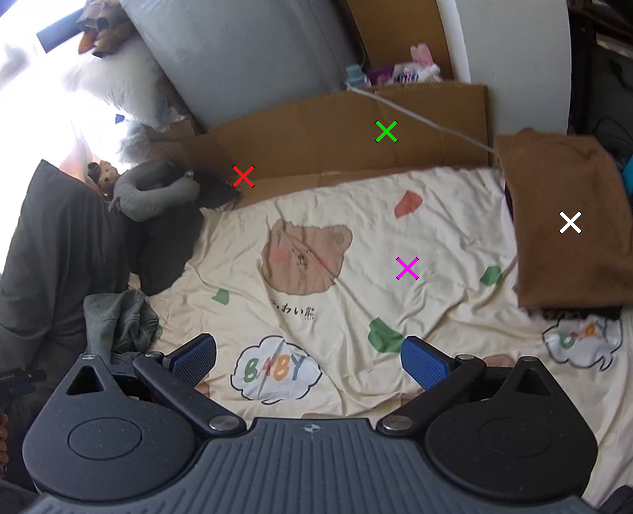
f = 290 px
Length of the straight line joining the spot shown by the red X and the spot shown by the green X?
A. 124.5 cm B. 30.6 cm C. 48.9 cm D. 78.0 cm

C

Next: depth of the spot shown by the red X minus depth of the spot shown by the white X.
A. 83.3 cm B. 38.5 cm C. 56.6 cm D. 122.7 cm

C

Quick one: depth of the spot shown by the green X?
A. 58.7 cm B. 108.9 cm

A

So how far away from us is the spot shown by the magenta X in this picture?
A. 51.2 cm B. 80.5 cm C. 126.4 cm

A

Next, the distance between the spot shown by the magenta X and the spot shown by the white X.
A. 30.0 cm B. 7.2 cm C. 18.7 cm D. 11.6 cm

A

